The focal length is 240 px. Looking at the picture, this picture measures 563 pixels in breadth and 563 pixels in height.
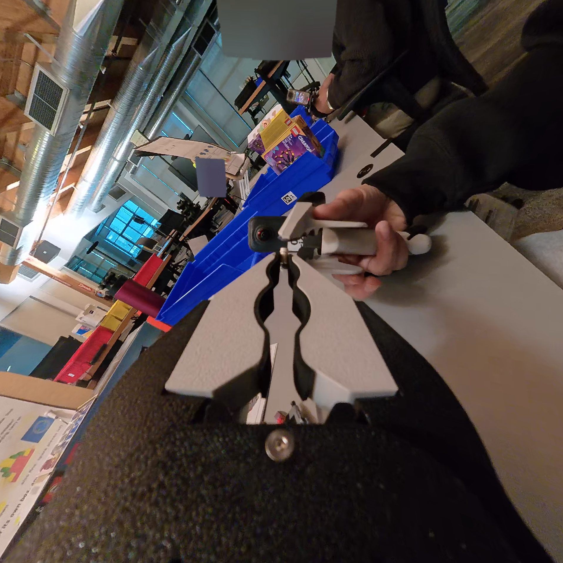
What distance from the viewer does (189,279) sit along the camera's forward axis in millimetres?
667

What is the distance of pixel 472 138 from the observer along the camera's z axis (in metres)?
0.22

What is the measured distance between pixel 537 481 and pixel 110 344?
1928 mm

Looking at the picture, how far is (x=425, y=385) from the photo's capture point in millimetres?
66

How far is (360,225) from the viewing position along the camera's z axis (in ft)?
0.60

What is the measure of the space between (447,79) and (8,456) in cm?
137.1

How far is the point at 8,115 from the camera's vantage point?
10.603ft

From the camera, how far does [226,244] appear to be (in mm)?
633

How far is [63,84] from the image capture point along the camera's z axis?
2.76 meters

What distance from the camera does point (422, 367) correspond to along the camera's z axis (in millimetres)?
71

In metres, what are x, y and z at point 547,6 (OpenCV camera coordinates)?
(0.230, -0.238, 0.207)

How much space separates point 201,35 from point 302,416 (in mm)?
6945

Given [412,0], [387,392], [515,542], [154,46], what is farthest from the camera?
[154,46]

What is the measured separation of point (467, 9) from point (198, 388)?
4.47m

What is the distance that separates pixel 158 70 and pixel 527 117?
20.440 feet

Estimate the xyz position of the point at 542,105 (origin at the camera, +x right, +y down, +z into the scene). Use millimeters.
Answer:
(224, -150, 204)

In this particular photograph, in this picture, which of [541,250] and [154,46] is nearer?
[541,250]

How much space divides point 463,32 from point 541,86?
136.58 inches

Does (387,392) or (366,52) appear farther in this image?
(366,52)

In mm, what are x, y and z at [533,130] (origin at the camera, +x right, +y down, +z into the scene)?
(221, -132, 209)

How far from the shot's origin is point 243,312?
0.09 metres

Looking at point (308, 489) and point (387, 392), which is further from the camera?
point (387, 392)

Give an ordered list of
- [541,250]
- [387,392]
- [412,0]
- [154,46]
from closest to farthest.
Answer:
[387,392] < [541,250] < [412,0] < [154,46]
